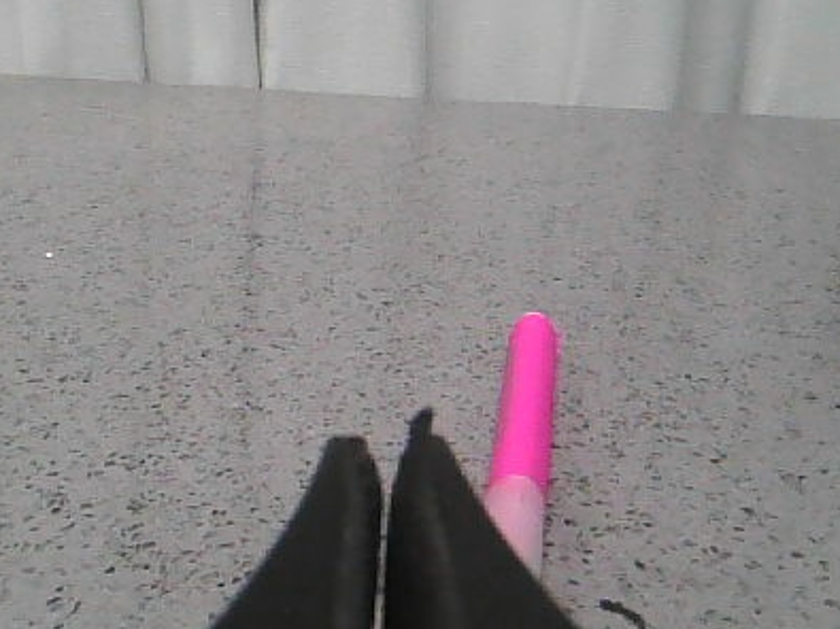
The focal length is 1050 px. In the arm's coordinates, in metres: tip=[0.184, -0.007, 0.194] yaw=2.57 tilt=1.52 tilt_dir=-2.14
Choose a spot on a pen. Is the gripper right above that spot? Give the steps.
Pen: at (522, 455)
Going straight down, the gripper lands: below the picture
Gap right in the picture ≈ 0.042 m
Gap up in the picture ≈ 0.131 m
Picture right, in the arm's axes = (cos(yaw), sin(yaw)) = (cos(2.57), sin(2.57)) = (-0.841, 0.541)
Picture up, in the arm's axes = (-sin(yaw), cos(yaw)) = (-0.541, -0.841)
Move = gap right × picture right + gap up × picture up = 0.042 × (-0.841, 0.541) + 0.131 × (-0.541, -0.841) = (-0.106, -0.087) m
Target = tip + move = (0.184, -0.007) + (-0.106, -0.087) = (0.078, -0.094) m
Length of the move = √((-0.106)² + (-0.087)²) = 0.137 m
Lined up (within 0.02 m)? 0.137 ≥ 0.02, so no
